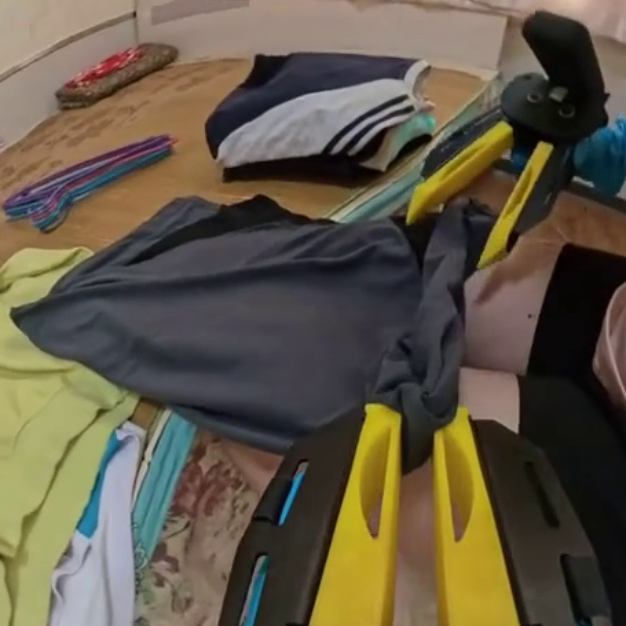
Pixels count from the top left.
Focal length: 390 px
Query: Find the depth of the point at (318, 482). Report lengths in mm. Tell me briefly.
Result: About 87mm.
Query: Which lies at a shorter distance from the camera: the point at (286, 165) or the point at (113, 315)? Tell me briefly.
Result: Going with the point at (113, 315).
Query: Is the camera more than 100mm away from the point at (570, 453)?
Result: yes
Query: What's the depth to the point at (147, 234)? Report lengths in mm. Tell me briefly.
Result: The depth is 568mm.
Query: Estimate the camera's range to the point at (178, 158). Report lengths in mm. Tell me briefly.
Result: Estimated at 825mm.
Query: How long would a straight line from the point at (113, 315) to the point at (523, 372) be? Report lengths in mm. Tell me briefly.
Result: About 418mm, straight-line.
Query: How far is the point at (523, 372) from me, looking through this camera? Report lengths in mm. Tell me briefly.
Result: 308mm, roughly.
